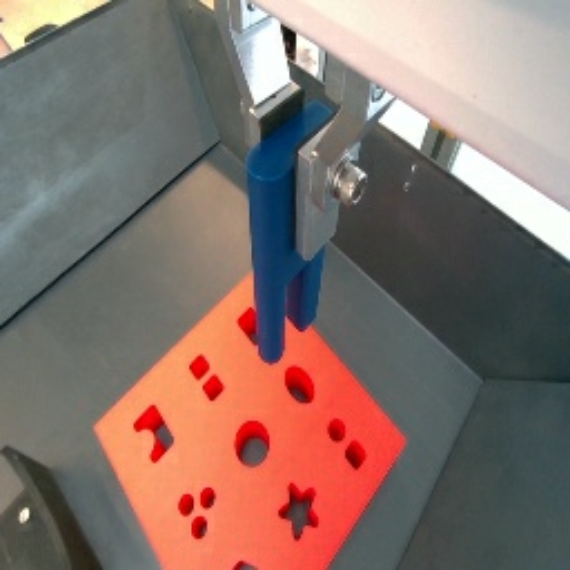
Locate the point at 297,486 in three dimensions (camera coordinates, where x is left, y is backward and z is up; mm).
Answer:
(-18, -339, -148)

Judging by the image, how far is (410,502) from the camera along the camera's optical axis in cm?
38.0

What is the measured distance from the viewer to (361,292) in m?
0.491

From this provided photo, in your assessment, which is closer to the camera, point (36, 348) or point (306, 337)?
point (306, 337)

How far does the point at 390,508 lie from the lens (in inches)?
14.84

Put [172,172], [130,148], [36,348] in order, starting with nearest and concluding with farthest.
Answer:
[36,348]
[130,148]
[172,172]

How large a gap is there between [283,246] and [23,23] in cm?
139.5

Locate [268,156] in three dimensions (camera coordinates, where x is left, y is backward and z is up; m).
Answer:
(0.004, -0.124, 0.034)

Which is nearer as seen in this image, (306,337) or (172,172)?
(306,337)

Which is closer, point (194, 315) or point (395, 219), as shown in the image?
point (395, 219)

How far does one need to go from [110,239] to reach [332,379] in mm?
366

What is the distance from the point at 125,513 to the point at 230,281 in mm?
245

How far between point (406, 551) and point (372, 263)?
26.5 centimetres

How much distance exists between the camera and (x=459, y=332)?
43.8 centimetres

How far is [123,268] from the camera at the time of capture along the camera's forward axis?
499mm

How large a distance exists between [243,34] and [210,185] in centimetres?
46.8

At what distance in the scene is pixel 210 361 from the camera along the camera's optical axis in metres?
0.390

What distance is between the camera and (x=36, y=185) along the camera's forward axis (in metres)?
0.470

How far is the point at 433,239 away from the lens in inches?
16.43

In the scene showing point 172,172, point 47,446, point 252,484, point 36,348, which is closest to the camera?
point 252,484

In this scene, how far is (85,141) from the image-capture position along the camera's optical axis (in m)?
0.501

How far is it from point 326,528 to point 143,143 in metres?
0.478

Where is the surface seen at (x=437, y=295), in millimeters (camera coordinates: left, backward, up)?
(-202, -440, -10)
